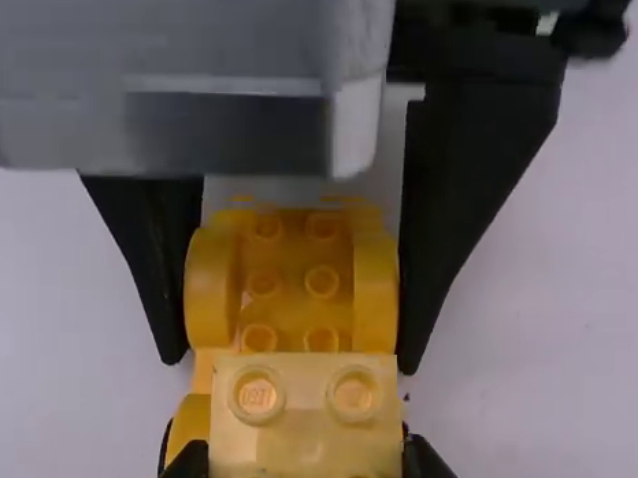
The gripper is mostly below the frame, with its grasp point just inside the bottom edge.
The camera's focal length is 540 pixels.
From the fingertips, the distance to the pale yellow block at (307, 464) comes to 5 millimetres.
